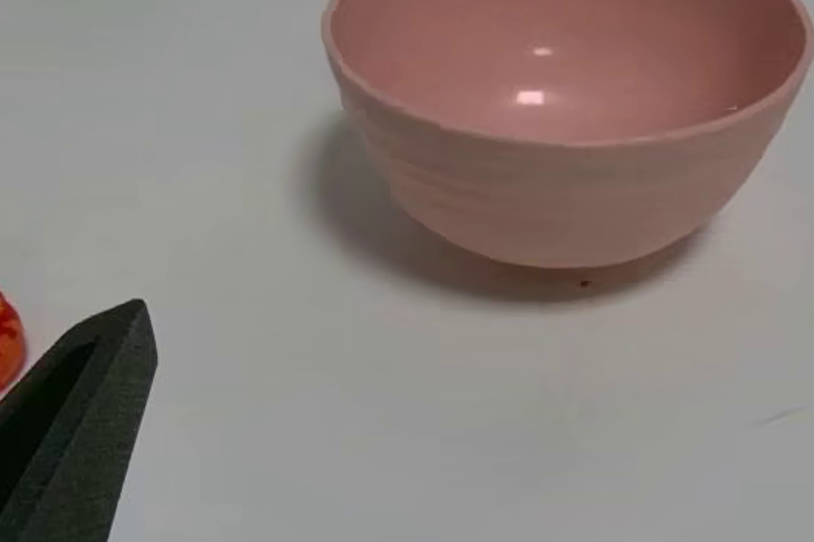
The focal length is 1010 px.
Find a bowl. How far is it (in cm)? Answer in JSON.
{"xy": [573, 54], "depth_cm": 38.7}
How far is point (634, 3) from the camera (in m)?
0.373
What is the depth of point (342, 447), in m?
0.288
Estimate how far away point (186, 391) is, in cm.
30.4
